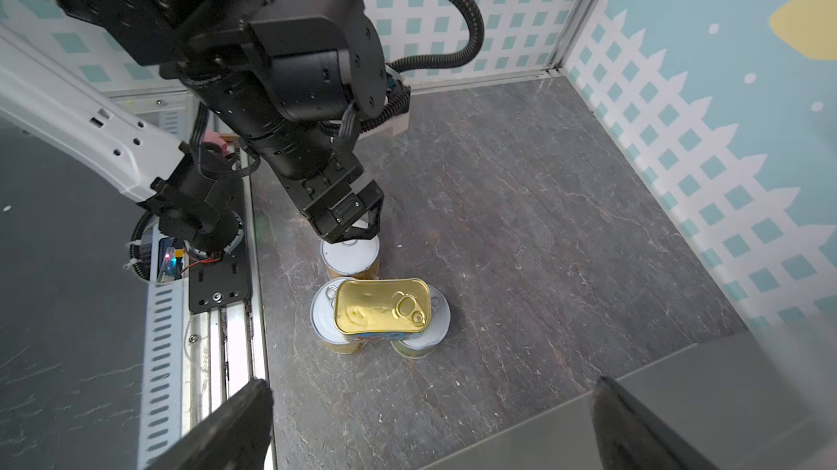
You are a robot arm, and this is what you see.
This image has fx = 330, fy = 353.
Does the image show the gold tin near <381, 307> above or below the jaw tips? above
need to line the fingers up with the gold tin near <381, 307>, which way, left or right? left
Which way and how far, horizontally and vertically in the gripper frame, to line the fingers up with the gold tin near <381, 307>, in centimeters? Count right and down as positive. -5.0, 14.9
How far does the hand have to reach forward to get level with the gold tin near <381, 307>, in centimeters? 20.6
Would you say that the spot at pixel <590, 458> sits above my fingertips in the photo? no
